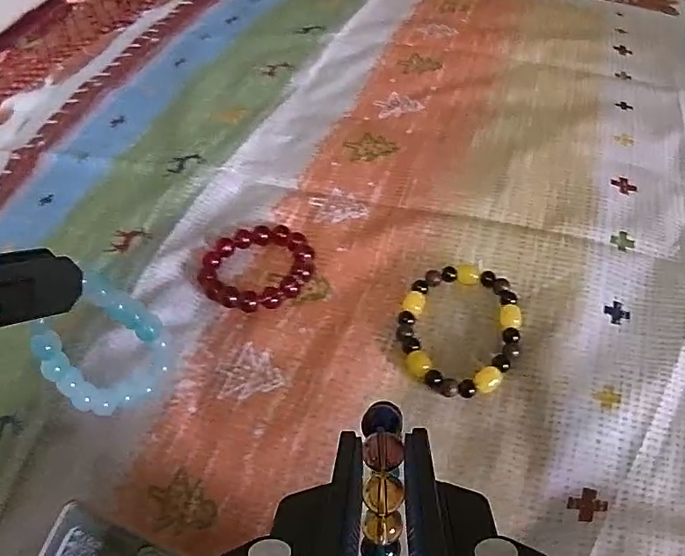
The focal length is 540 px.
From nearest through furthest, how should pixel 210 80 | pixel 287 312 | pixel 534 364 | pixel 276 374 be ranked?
1. pixel 534 364
2. pixel 276 374
3. pixel 287 312
4. pixel 210 80

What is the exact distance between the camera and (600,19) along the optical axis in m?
0.52

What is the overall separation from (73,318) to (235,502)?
0.18 m

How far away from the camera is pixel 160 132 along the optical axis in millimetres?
471

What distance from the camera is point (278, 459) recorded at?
260mm

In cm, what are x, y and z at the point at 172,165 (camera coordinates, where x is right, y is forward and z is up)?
(-14.2, 43.1, 9.5)

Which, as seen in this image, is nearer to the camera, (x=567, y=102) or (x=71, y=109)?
(x=567, y=102)

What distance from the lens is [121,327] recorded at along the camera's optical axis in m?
0.33

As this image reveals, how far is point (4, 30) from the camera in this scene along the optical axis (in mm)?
772

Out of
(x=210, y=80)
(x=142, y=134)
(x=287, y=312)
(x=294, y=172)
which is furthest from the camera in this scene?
(x=210, y=80)

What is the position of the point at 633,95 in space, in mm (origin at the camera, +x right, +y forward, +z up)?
(259, 421, 172)

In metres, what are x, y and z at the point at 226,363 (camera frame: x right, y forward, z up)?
(-0.067, 0.303, -0.048)

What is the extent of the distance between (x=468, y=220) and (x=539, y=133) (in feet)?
0.38

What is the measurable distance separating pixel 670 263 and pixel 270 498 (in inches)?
10.81

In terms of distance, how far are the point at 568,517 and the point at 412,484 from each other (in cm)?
17.1

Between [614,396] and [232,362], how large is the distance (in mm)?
211

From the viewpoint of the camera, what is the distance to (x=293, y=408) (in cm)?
27.6

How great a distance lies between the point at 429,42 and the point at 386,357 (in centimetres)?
36.5

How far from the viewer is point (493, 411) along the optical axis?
0.856 feet

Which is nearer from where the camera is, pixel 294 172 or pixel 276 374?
pixel 276 374

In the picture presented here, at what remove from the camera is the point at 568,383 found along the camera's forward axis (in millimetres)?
261

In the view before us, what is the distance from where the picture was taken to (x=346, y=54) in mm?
515

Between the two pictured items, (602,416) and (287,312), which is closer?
(602,416)
